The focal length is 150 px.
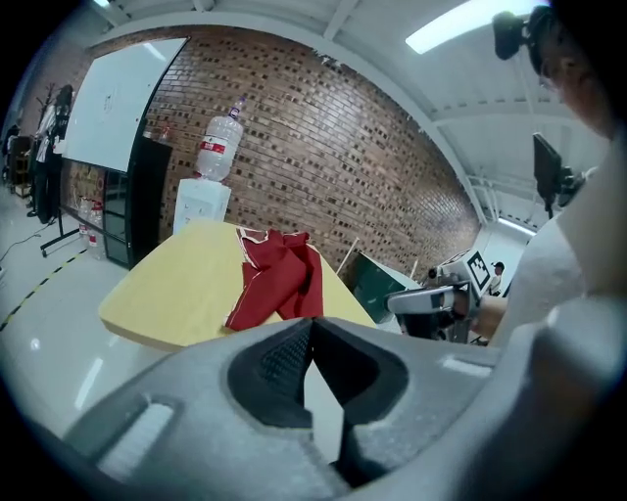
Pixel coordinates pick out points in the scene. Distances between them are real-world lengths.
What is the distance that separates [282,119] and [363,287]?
1.829 metres

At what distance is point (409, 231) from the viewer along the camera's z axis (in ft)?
6.266

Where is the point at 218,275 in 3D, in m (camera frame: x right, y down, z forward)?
(-0.229, 0.067, 0.324)

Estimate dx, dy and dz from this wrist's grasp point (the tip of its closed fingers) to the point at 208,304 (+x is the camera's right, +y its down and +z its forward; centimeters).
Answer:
(-20.5, 5.3, 12.5)

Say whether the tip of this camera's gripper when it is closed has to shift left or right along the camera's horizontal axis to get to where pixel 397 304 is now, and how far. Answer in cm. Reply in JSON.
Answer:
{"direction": "right", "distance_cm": 11.0}

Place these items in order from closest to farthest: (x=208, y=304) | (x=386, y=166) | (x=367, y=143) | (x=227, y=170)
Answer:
1. (x=208, y=304)
2. (x=227, y=170)
3. (x=367, y=143)
4. (x=386, y=166)

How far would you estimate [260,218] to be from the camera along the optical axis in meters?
1.332

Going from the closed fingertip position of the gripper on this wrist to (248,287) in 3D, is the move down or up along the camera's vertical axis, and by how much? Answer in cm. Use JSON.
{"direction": "down", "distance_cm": 3.7}

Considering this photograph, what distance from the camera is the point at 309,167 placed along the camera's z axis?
4.129 feet

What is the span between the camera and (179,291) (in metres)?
0.226

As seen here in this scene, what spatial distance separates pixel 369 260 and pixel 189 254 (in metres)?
1.439

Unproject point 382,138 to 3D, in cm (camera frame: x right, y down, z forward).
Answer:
(74.7, -118.0, 128.6)

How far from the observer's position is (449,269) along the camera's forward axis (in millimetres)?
199

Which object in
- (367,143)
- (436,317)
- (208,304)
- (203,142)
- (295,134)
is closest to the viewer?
(436,317)

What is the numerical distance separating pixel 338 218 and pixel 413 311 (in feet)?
4.723

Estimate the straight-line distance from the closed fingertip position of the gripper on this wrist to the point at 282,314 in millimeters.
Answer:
212

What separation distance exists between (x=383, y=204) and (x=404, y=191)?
14.30 inches

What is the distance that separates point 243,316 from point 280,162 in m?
1.292

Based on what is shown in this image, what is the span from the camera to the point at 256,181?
1.192 m

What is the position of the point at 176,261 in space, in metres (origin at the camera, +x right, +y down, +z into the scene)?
(-0.331, 0.033, 0.286)

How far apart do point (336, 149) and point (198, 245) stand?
1388 mm

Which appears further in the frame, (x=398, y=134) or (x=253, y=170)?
(x=398, y=134)

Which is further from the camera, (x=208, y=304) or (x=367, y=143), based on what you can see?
(x=367, y=143)

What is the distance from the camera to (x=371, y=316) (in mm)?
1560

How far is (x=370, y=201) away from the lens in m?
1.555

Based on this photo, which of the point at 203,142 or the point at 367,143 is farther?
the point at 367,143

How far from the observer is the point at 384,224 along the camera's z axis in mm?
1737
